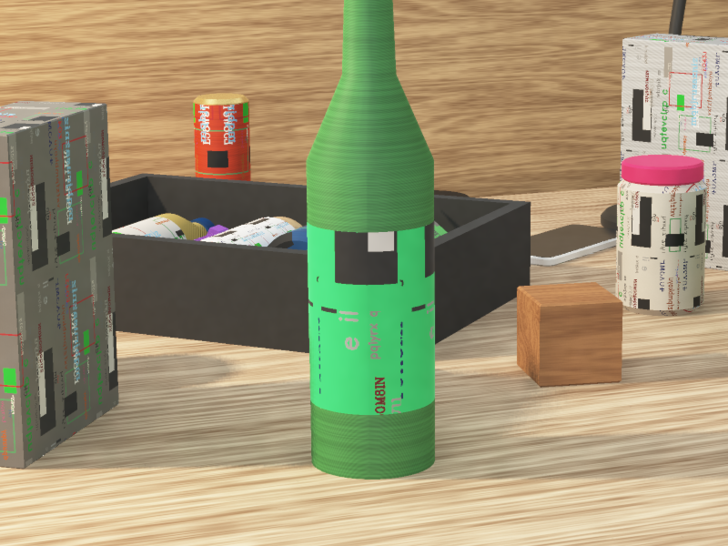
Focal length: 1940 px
**Depth reading at the box seen at (55, 276)?**
1.21 m

**Find the distance between the phone seen at (570, 244) and the camera.**
1.78 m

**Please verify whether the lens is less than 3 m from the surface at (47, 94).**
yes

**what depth is the jar seen at (661, 235) at**
1.52 m

**Need to know the nearer one: the surface at (422, 387) or the surface at (538, 358).**
the surface at (422, 387)

**I need to know which of the surface at (514, 110) and the cube seen at (569, 334) is farther from the camera.**
the surface at (514, 110)

**Tell me the distance between the camera and the surface at (638, 540).**
1.05 m

